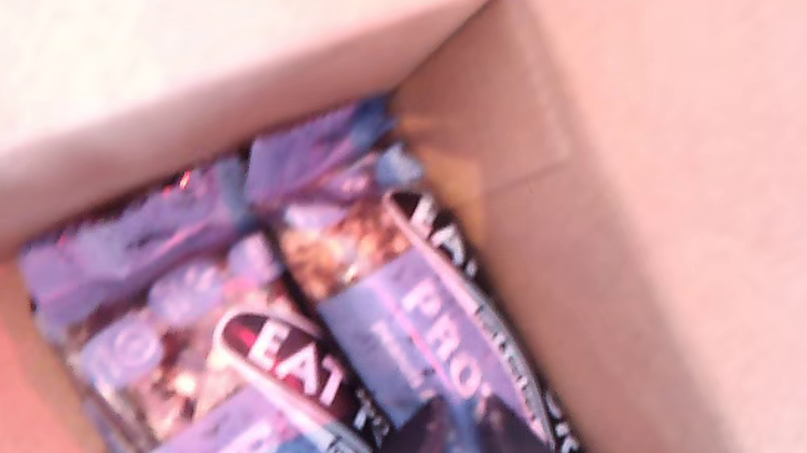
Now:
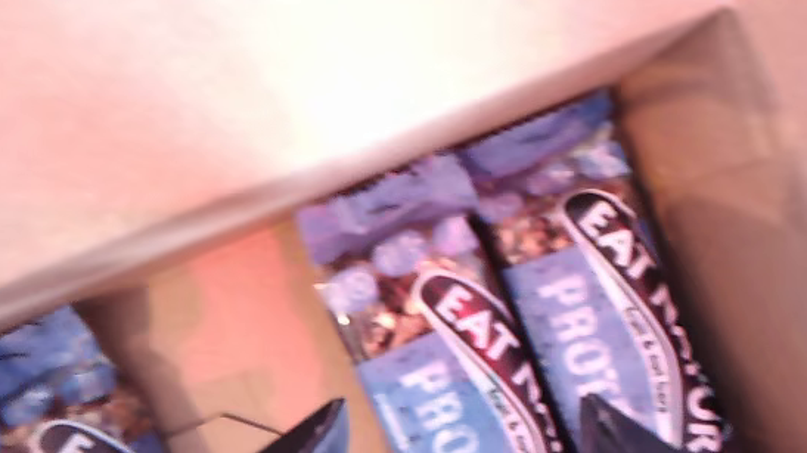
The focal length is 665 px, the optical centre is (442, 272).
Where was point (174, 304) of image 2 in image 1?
out of view
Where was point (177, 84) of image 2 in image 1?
out of view
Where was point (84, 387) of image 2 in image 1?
out of view
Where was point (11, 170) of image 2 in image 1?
out of view
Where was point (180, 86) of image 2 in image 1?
out of view
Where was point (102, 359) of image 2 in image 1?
out of view
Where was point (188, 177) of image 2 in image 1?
out of view
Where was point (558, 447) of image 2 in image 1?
out of view
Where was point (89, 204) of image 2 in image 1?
out of view
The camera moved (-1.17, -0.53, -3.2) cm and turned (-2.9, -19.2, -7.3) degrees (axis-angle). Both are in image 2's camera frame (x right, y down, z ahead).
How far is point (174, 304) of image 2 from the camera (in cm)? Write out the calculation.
In image 1: out of view, so can't triangulate
Depth by eye ≈ 19.5 cm
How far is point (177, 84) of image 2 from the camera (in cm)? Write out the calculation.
In image 1: out of view, so can't triangulate
Depth by eye ≈ 10.5 cm
